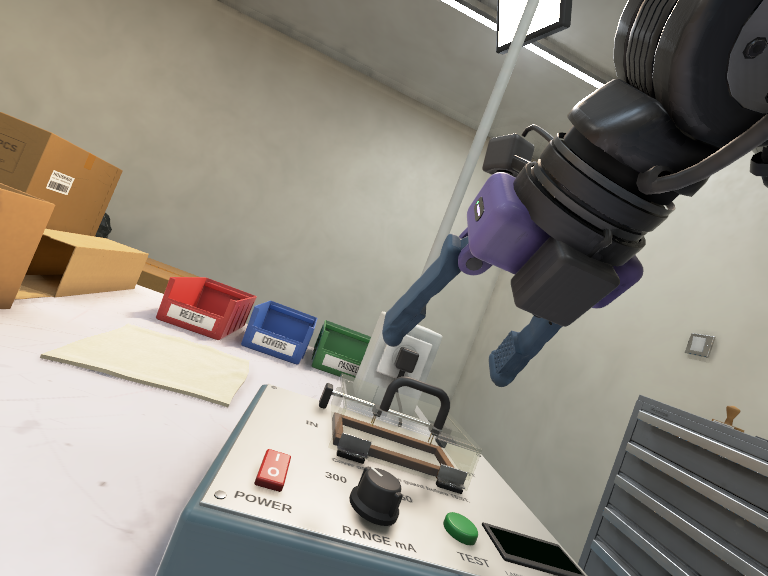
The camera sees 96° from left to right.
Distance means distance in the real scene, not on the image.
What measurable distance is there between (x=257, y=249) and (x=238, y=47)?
64.31 inches

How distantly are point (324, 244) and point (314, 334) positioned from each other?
772mm

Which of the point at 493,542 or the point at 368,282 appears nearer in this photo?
the point at 493,542

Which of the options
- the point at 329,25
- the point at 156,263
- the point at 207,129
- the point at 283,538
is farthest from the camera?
the point at 207,129

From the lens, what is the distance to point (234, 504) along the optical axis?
16.9cm

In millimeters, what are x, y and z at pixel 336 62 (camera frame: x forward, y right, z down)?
(2903, -402, -1907)

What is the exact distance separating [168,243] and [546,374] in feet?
9.568

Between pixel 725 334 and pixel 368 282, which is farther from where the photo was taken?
pixel 368 282

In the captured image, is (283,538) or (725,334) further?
(725,334)

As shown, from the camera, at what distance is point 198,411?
383mm

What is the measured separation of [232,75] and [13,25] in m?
1.537

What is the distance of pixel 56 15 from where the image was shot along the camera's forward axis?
256.8cm

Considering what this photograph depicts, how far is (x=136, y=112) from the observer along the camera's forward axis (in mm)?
2670

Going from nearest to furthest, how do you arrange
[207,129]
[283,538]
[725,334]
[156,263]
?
[283,538] < [725,334] < [156,263] < [207,129]

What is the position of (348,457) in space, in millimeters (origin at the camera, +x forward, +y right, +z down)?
(257, -27, 127)

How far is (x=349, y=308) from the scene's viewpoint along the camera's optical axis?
297.2 centimetres

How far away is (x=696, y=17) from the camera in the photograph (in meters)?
0.103

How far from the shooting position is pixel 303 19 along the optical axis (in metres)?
2.581

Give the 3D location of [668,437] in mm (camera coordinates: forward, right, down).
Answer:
(888, 736, 387)

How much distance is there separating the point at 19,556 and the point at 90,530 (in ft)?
0.102

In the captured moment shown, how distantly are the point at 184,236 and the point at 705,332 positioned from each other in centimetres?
323.7

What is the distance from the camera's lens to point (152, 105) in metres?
2.687

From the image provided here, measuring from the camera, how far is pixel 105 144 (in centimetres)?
264.1
